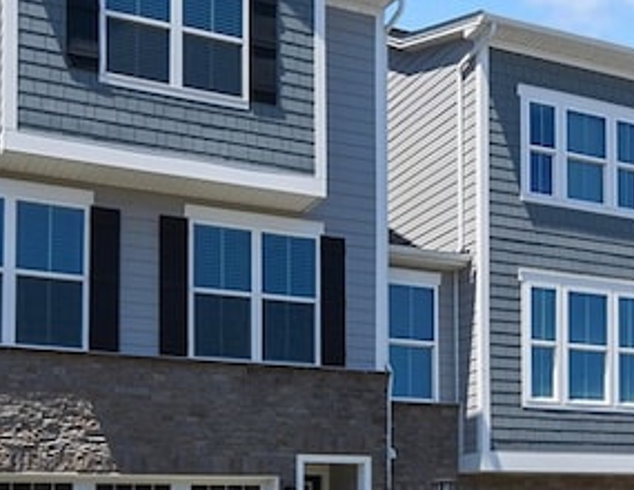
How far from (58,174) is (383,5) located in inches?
233

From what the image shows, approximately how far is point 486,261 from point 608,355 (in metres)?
2.83

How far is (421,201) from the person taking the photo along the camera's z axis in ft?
73.2

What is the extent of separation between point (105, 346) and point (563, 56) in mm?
9197

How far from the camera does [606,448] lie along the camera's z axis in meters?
21.8

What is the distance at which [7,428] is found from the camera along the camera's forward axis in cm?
1592

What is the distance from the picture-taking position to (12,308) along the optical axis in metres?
16.2

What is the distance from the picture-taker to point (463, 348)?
20881 mm

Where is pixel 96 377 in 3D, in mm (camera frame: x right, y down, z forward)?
(-2680, 1614, 16641)

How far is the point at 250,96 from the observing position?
698 inches

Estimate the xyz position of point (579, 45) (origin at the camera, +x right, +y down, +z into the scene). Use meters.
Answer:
(4.08, -3.11, 21.71)

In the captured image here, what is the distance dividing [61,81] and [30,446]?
434 centimetres

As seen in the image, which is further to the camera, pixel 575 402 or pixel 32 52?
pixel 575 402

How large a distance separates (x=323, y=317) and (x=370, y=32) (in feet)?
14.1

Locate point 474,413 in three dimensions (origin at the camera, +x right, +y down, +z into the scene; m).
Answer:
(2.30, 2.45, 20.47)

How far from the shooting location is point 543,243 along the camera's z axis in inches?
846

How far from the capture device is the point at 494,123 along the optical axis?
69.1ft

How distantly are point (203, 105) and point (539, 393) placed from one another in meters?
7.31

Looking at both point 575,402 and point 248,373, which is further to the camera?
point 575,402

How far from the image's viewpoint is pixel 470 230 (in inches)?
827

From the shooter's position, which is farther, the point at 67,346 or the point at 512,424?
the point at 512,424
